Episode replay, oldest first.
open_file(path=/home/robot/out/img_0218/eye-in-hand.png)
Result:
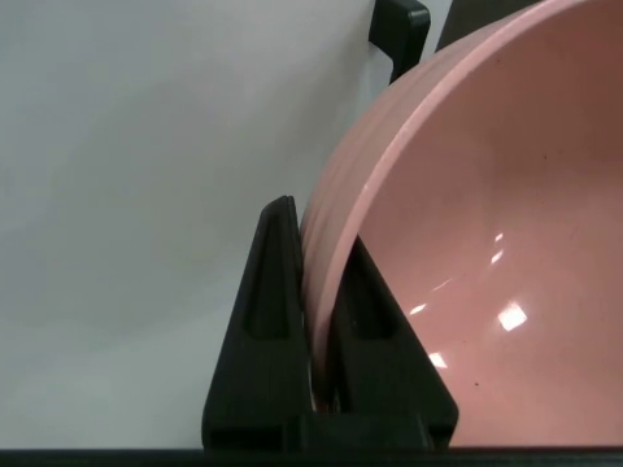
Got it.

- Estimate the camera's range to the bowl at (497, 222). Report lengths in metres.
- 0.173 metres.
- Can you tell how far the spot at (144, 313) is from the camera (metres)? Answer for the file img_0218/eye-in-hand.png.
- 0.223 metres.
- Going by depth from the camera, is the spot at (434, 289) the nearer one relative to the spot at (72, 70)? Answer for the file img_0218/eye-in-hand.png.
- No.
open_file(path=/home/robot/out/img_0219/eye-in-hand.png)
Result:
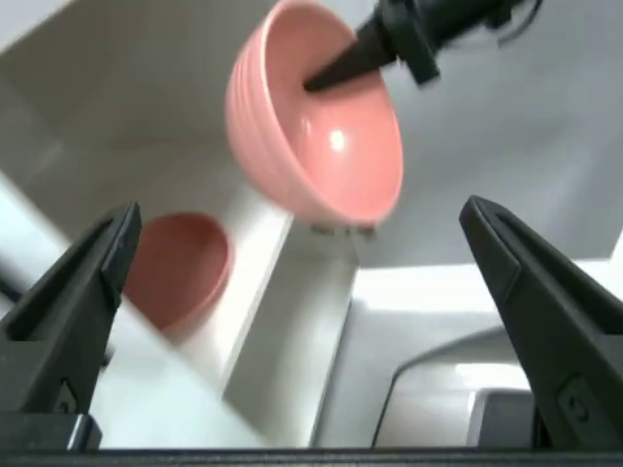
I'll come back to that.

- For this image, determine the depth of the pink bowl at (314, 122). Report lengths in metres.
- 0.366 metres.
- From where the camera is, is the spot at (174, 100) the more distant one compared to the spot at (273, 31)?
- Yes.
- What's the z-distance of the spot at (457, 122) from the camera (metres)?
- 0.546 metres.
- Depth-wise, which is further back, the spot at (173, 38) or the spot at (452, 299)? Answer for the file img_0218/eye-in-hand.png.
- The spot at (452, 299).
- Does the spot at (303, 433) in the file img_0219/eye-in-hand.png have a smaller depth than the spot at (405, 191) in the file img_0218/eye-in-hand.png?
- No.
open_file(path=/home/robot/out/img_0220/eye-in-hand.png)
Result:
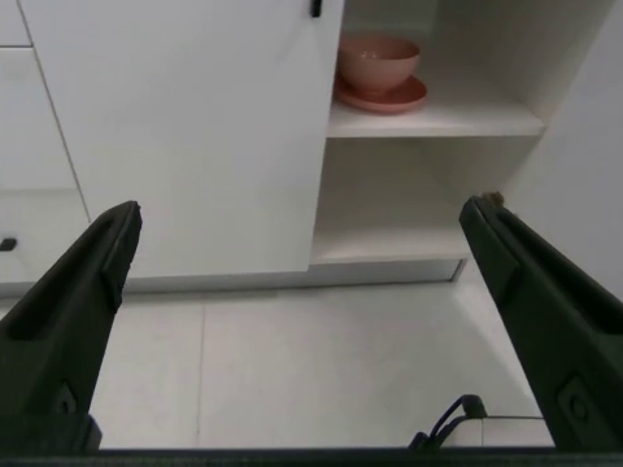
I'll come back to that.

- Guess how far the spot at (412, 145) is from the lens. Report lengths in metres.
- 1.116 metres.
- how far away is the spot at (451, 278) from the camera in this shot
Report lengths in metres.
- 0.993 metres.
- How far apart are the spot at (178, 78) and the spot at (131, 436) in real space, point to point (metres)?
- 0.567 metres.
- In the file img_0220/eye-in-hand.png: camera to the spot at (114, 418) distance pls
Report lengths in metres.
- 0.689 metres.
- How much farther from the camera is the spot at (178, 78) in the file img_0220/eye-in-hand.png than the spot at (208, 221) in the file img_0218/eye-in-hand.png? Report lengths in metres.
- 0.358 metres.
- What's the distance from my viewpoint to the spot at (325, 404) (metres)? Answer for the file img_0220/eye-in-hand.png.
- 0.756 metres.
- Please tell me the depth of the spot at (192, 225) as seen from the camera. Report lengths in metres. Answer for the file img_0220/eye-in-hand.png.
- 0.717 metres.
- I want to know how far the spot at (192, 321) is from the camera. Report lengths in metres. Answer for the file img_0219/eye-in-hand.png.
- 0.413 metres.
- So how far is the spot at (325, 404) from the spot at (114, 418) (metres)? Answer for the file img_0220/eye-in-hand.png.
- 0.363 metres.
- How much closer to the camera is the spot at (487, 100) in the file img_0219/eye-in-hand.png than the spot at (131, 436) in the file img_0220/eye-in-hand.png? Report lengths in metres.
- 0.151 metres.
